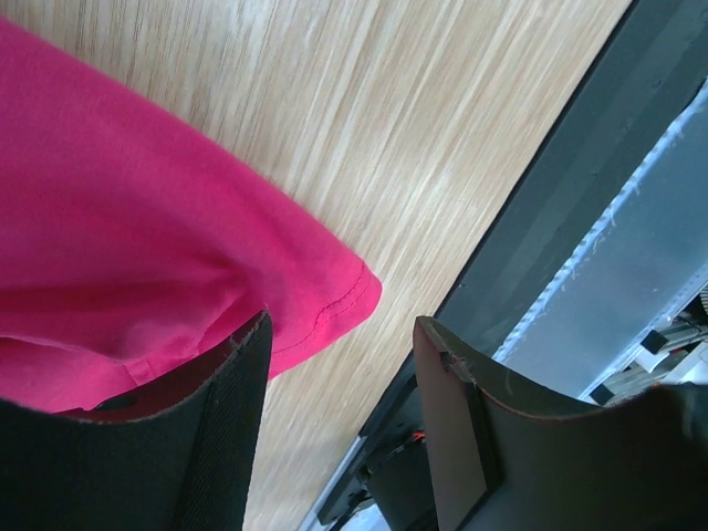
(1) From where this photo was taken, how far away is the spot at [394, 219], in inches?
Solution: ~8.3 inches
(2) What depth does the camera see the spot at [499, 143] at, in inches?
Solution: ~8.4 inches
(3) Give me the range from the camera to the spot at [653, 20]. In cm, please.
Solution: ~21.2 centimeters
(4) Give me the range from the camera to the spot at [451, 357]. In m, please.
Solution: ~0.102 meters
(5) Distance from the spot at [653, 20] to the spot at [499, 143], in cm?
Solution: ~9.6 centimeters
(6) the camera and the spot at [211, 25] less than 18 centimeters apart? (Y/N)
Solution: Y
